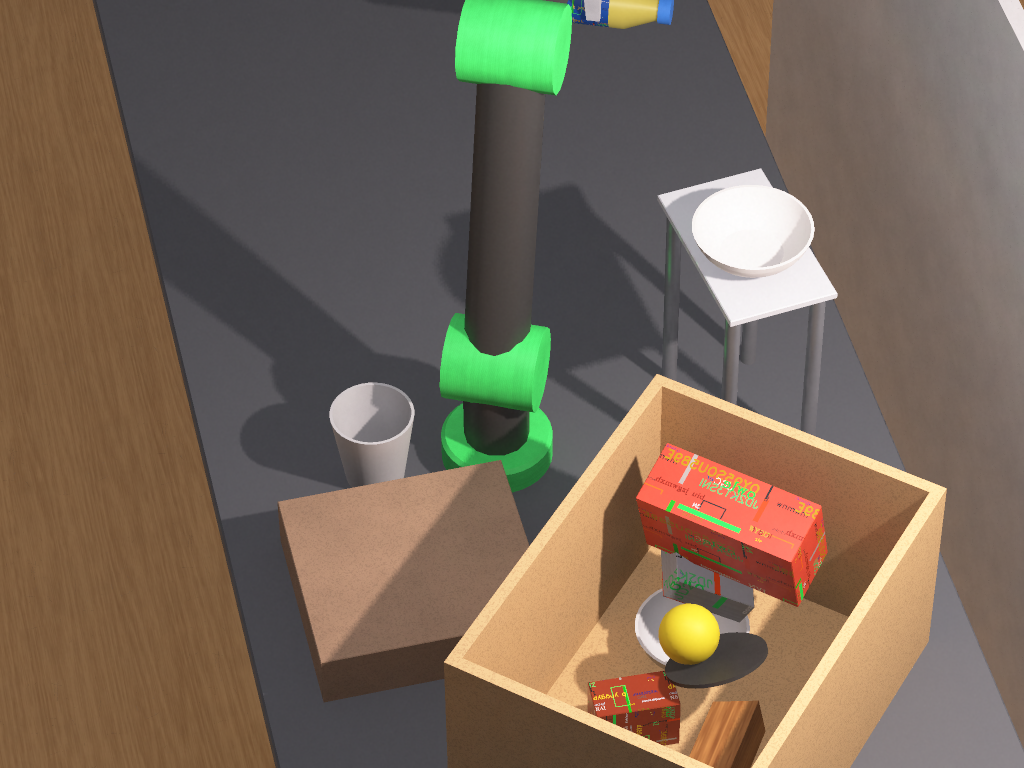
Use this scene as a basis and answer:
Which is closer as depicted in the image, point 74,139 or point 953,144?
point 953,144

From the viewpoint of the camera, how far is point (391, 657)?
3.352 meters

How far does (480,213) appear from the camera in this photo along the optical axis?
3384mm

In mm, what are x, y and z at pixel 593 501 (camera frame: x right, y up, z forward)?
(75, -109, 3296)

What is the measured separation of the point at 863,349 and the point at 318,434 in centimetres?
97.9

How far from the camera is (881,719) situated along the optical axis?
335.7 centimetres

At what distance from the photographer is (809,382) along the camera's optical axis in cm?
349.4

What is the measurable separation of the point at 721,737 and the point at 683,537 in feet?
0.703

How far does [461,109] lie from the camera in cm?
395.2

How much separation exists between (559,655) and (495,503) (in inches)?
7.16

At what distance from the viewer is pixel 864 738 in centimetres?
332.8

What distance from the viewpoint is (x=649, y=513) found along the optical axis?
10.875ft

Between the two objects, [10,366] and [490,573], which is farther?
[10,366]

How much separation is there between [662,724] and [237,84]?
40.87 inches

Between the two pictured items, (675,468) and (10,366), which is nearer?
(675,468)

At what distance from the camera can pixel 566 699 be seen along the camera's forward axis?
11.067 ft

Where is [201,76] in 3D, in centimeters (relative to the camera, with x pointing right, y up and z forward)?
(-34.8, 34.5, 399.3)
